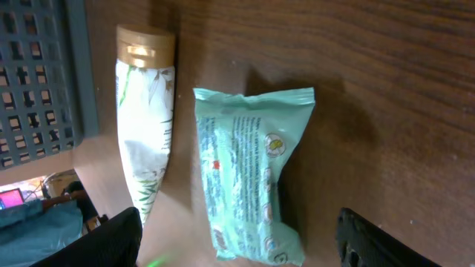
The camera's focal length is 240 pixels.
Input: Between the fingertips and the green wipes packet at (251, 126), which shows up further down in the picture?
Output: The fingertips are further down in the picture.
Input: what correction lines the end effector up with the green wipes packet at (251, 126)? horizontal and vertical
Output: The sideways and vertical offset from the gripper's axis to the green wipes packet at (251, 126) is 0.008 m to the right and 0.020 m up.
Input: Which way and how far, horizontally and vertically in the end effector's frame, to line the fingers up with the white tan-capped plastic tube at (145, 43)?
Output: Aligning the claw with the white tan-capped plastic tube at (145, 43) in the tool frame takes 0.073 m to the left and 0.056 m up.
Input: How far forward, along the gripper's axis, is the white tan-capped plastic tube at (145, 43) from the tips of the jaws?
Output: Along the tool axis, the white tan-capped plastic tube at (145, 43) sits beyond the tool tip by 0.133 m.
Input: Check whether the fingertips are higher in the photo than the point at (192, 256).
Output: Yes.
